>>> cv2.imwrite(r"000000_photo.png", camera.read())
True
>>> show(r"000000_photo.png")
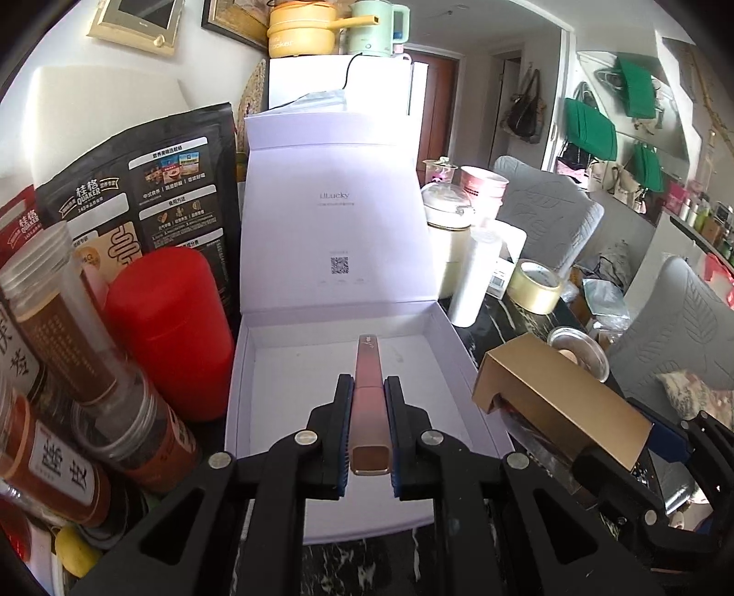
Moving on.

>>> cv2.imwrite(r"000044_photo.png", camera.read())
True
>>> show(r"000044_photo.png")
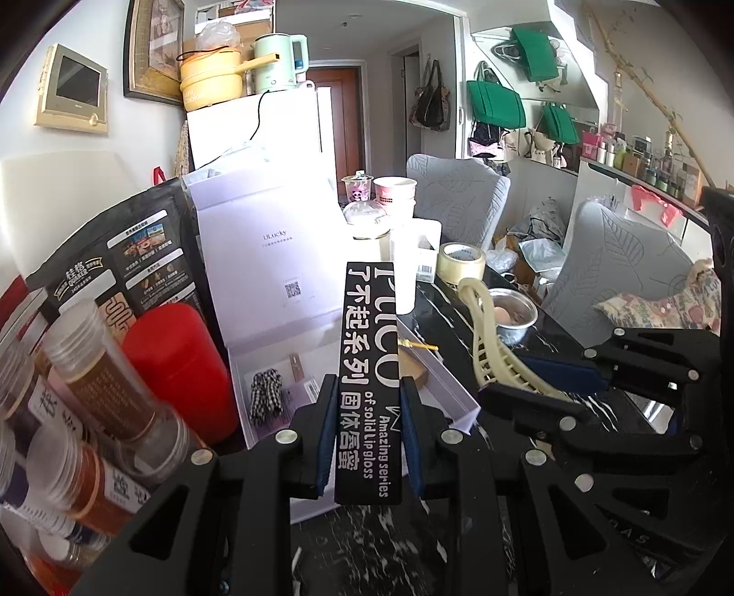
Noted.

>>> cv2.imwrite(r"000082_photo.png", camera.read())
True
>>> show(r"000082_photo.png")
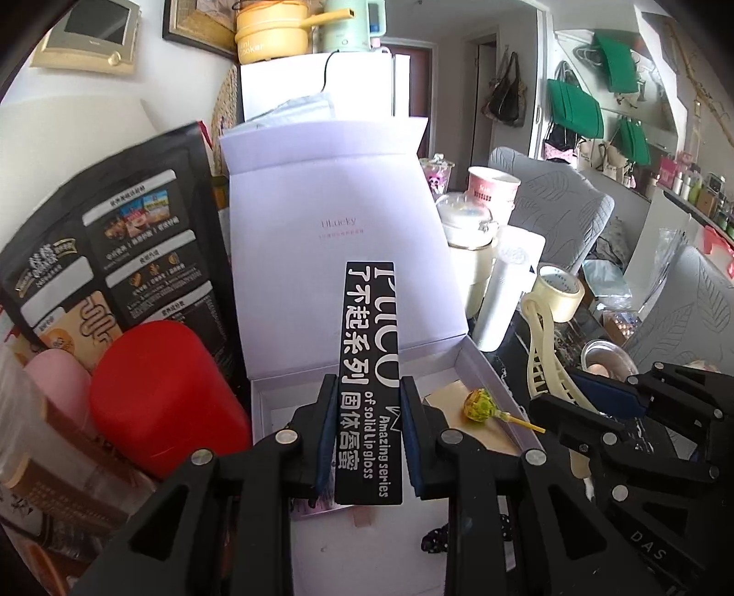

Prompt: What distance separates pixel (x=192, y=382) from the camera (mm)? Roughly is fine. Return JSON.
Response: {"answer_mm": 136}

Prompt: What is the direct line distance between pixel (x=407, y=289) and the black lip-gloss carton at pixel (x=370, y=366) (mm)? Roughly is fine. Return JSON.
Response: {"answer_mm": 167}

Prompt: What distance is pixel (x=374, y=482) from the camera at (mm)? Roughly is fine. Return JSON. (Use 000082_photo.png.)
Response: {"answer_mm": 89}

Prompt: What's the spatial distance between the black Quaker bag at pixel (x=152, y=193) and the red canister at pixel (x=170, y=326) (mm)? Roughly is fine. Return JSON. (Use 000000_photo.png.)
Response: {"answer_mm": 146}

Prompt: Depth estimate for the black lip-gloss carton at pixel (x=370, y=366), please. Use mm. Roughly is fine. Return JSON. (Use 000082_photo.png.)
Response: {"answer_mm": 115}

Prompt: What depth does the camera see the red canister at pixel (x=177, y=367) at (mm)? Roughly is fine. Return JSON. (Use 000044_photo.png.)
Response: {"answer_mm": 209}

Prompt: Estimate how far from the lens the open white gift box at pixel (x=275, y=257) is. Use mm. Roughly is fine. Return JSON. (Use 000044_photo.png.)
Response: {"answer_mm": 376}

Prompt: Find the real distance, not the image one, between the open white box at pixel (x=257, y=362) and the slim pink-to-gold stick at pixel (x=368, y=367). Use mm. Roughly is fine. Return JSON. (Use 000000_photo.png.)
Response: {"answer_mm": 211}

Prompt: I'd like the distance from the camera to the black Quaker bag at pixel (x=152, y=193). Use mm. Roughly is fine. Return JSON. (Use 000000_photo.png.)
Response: {"answer_mm": 197}

